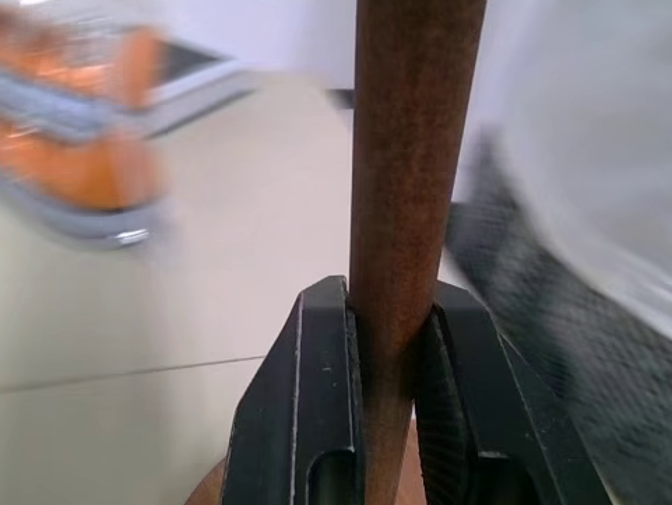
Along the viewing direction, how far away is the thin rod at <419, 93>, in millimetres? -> 62 mm
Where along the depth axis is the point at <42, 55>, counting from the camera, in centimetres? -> 32.1 cm
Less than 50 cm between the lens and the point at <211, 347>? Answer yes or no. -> yes
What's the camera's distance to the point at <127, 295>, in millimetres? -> 296 mm
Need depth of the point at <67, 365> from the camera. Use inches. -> 9.9 in
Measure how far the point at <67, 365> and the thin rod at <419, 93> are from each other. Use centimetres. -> 24.3 cm
